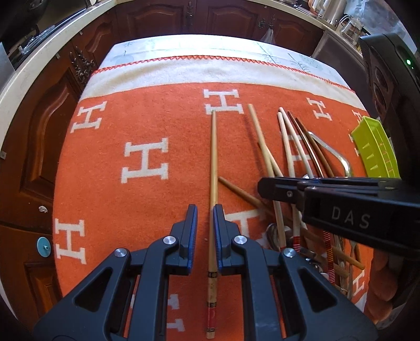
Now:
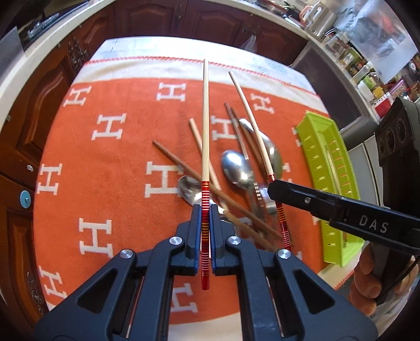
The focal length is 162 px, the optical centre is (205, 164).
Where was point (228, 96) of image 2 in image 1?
[287, 103]
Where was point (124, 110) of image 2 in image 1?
[163, 132]
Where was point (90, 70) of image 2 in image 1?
[101, 80]
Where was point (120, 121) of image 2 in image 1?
[161, 149]
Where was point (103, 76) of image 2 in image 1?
[121, 86]
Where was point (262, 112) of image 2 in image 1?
[323, 120]
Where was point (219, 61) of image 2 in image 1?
[261, 59]
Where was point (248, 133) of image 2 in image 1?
[319, 149]
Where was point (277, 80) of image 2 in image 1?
[320, 78]
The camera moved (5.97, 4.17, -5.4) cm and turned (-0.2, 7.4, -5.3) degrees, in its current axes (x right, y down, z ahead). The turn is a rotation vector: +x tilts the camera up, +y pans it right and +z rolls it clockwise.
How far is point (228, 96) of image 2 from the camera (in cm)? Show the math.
In image 1: (287, 103)
Lens distortion: too large to triangulate
Depth by eye: about 26.7 cm
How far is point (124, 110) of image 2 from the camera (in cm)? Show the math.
In image 1: (163, 132)
Lens distortion: too large to triangulate
Depth by eye: about 20.6 cm
